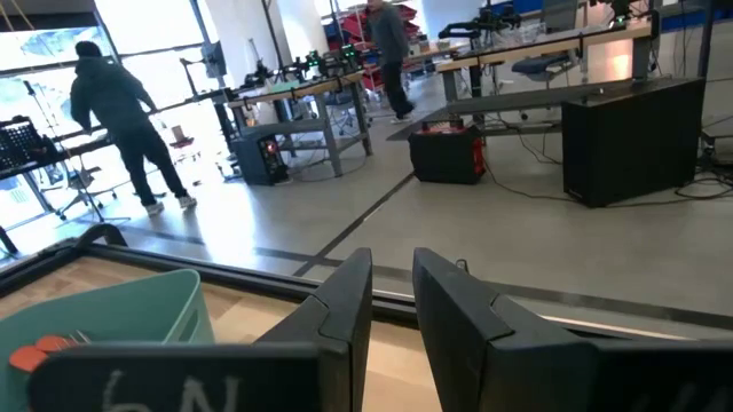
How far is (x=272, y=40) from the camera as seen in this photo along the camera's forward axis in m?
4.268

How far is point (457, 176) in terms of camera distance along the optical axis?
2.648m

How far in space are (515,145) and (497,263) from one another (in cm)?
171.5

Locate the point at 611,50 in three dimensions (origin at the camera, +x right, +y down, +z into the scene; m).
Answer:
(1.918, -1.206, 2.882)

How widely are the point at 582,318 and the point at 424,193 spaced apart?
1.477m

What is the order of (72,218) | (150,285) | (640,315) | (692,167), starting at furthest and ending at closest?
(72,218)
(692,167)
(640,315)
(150,285)

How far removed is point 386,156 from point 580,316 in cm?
256.6

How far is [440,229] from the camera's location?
85.49 inches

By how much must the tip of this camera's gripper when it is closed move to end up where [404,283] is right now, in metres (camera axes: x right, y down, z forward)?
(0.180, 0.344, 1.660)

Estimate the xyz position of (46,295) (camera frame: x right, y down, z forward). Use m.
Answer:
(-0.475, 0.134, 0.555)

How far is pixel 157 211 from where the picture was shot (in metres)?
3.650

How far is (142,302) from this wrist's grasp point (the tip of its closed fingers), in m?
0.344

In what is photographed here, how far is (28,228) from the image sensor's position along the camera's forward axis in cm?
359.4

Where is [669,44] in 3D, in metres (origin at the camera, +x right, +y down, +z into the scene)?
(2.130, -1.131, 2.588)

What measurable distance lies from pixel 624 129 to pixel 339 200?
1.850 metres

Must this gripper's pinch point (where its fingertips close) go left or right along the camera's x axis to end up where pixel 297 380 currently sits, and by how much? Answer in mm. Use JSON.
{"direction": "left", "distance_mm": 17}

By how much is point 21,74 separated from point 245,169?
2200mm

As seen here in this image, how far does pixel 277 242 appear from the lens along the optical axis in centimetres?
248.0

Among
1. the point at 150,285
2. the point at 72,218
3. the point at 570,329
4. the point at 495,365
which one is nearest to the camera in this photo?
the point at 495,365

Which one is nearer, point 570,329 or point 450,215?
point 570,329

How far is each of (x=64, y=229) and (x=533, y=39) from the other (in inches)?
171.46

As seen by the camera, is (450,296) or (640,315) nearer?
(450,296)

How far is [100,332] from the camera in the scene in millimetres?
365

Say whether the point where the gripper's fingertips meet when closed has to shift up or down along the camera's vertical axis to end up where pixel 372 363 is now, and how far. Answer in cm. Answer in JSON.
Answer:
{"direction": "down", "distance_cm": 10.8}

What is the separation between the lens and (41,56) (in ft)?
11.955

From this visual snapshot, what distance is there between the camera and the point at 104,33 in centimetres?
399.0

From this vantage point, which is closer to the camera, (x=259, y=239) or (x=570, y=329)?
(x=570, y=329)
